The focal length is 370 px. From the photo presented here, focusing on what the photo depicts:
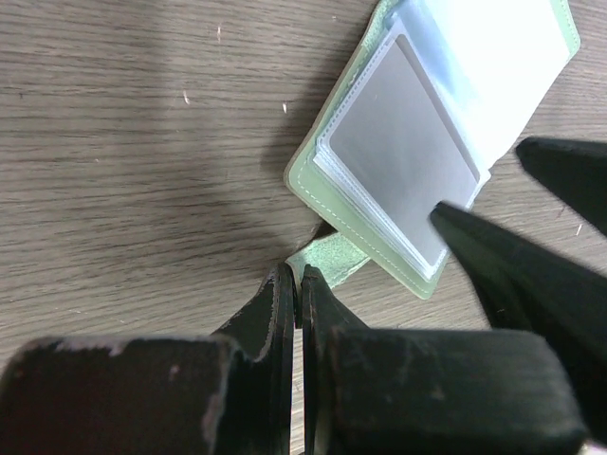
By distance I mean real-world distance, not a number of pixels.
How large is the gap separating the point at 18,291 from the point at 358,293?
13.2 cm

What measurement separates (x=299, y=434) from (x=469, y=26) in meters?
0.205

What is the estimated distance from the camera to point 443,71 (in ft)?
0.525

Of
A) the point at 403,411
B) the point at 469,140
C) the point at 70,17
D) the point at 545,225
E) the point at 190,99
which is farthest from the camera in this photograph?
the point at 545,225

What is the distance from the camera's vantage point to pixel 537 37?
0.598 ft

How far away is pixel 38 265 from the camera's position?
0.111 metres

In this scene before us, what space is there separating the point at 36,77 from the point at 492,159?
0.194m

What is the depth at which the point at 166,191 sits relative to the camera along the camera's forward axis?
0.122 m

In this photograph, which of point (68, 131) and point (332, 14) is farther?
point (332, 14)

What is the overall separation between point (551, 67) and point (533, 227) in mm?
95

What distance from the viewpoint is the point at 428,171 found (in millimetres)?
171

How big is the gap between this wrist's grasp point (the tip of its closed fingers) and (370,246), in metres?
0.036

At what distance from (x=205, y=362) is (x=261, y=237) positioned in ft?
0.370

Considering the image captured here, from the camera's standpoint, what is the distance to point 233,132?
5.01 inches

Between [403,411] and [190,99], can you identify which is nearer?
[403,411]

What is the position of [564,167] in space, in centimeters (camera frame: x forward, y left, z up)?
(13.7, -9.7, 2.3)

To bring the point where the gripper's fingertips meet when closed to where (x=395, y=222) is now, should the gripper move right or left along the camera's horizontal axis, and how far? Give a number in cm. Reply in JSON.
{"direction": "right", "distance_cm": 4.4}

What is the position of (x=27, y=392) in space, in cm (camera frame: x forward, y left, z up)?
(3.1, 2.3, -1.4)

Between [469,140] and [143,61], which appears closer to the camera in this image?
[143,61]

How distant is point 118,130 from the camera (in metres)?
0.110

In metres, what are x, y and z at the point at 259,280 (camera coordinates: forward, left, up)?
(0.150, 0.018, -0.020)

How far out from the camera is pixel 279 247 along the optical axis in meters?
0.150

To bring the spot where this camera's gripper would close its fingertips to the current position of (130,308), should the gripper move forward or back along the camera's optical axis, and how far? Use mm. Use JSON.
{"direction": "back", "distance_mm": 21}

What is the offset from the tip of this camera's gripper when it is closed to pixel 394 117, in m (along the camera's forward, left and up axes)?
(0.004, -0.040, 0.065)

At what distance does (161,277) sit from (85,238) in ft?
0.090

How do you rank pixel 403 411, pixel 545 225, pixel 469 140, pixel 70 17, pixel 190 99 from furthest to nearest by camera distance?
1. pixel 545 225
2. pixel 469 140
3. pixel 190 99
4. pixel 70 17
5. pixel 403 411

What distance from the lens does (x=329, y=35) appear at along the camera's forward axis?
0.437 ft
